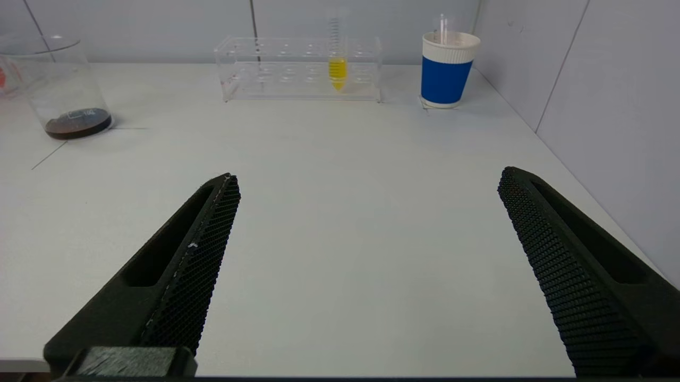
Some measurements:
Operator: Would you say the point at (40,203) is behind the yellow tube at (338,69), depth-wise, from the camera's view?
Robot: No.
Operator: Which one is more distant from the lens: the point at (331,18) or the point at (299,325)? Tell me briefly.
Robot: My answer is the point at (331,18).
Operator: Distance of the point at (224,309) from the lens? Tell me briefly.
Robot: About 0.243 metres from the camera.
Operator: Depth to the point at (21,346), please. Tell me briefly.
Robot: It's roughly 0.220 metres from the lens.
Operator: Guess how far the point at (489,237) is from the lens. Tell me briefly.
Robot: That's 0.300 metres.
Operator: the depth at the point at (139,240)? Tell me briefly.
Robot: The camera is 0.294 metres from the point at (139,240).
